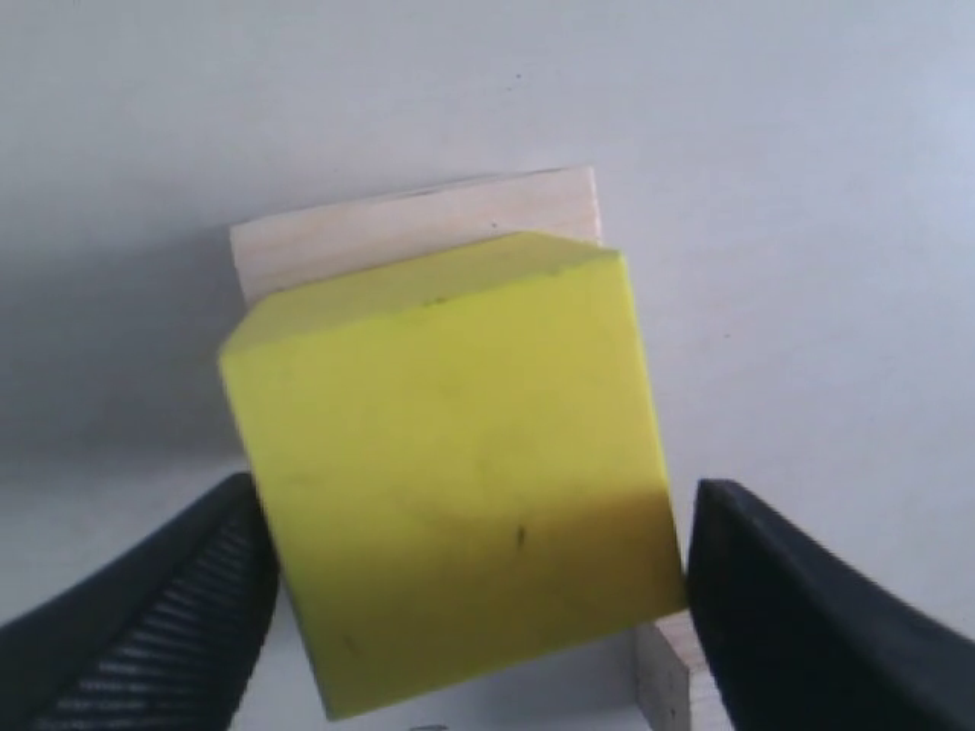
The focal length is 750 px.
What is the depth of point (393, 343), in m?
0.10
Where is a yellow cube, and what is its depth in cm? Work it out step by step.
Pixel: (445, 411)
Endpoints: (269, 518), (649, 401)
Size in the image = √((649 - 269)² + (518 - 401)²) = 398 px
Physical size ≈ 5.7 cm
Distance from the camera = focal length × physical size / size in the image = 750 × 5.7 / 398 = 10.7 cm
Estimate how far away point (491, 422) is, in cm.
10.9
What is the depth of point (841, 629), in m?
0.08
